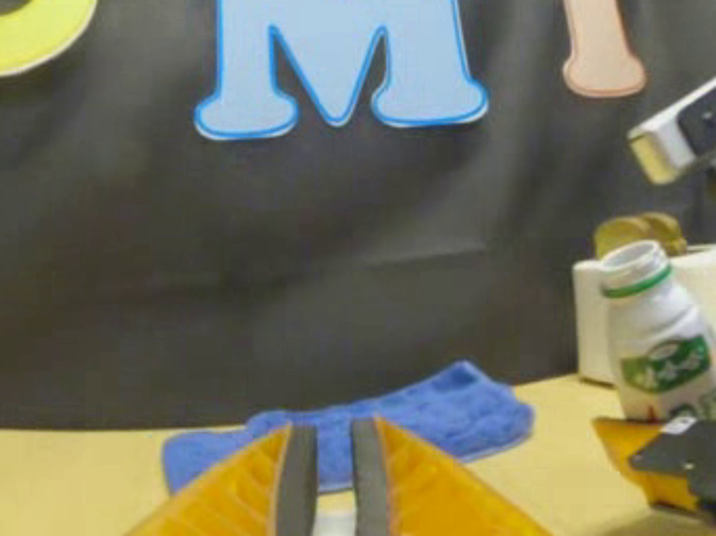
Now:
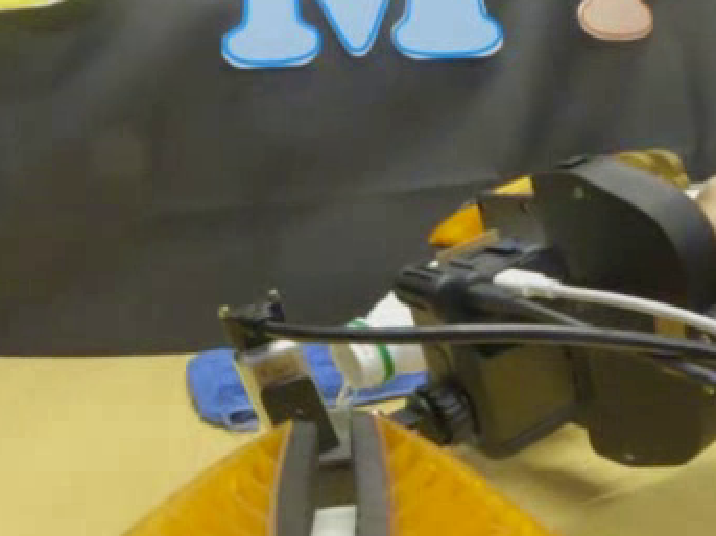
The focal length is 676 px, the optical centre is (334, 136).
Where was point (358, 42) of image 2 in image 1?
[336, 111]
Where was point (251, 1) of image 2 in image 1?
[225, 68]
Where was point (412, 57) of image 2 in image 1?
[393, 125]
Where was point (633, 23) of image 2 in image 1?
[623, 80]
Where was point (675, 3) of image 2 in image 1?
[667, 55]
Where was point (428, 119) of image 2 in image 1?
[411, 189]
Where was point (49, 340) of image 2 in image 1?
[23, 415]
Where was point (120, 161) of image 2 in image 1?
[90, 235]
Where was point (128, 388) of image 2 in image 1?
[101, 466]
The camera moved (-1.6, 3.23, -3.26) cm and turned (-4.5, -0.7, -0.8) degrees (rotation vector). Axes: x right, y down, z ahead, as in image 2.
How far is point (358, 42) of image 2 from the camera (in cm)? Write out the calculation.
Match in image 1: (336, 111)
Lens distortion: too large to triangulate
Depth ≈ 83.0 cm
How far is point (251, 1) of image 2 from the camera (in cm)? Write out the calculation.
Match in image 1: (225, 68)
Lens distortion: too large to triangulate
Depth ≈ 80.6 cm
